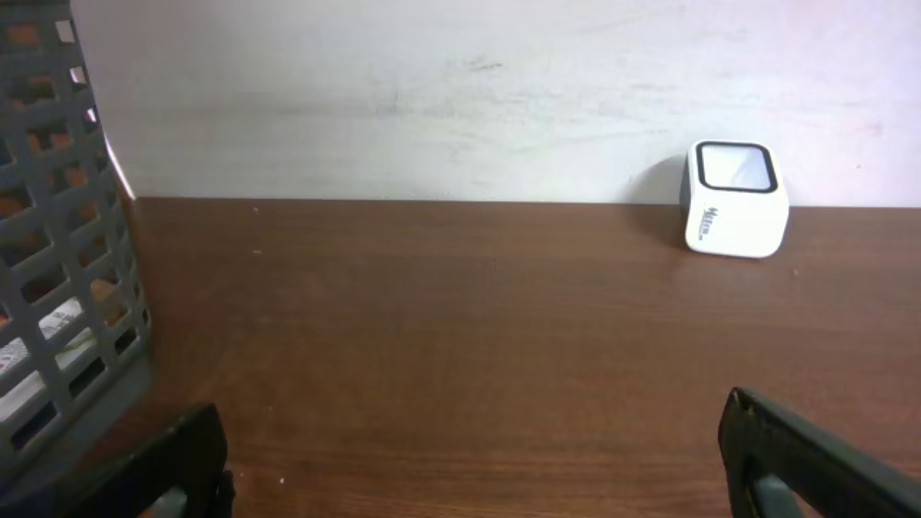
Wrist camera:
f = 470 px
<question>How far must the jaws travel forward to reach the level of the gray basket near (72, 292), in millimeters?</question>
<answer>157mm</answer>
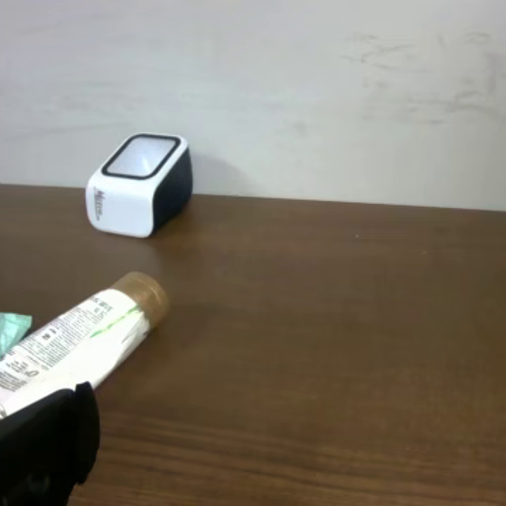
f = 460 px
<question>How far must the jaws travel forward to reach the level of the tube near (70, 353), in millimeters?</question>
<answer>176mm</answer>
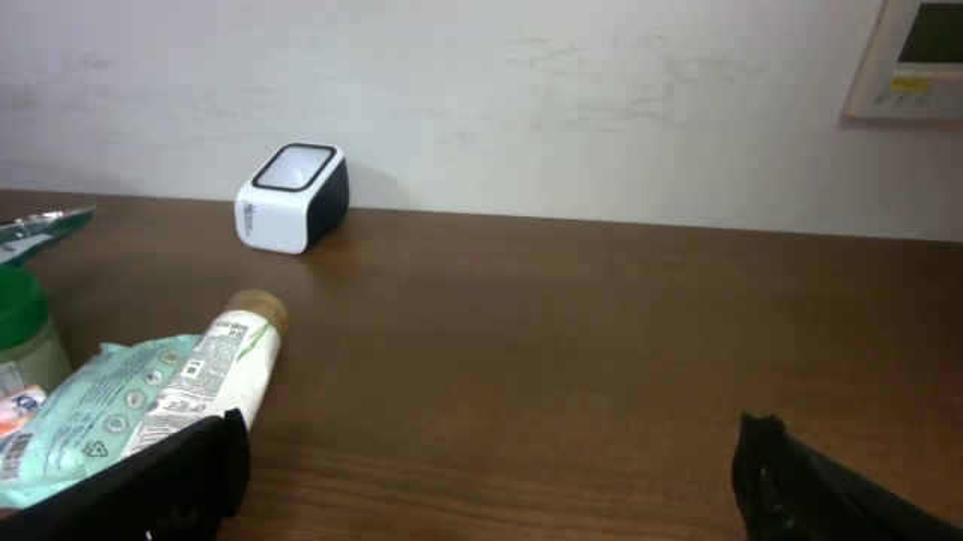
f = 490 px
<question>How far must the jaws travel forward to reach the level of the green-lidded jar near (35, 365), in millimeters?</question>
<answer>177mm</answer>
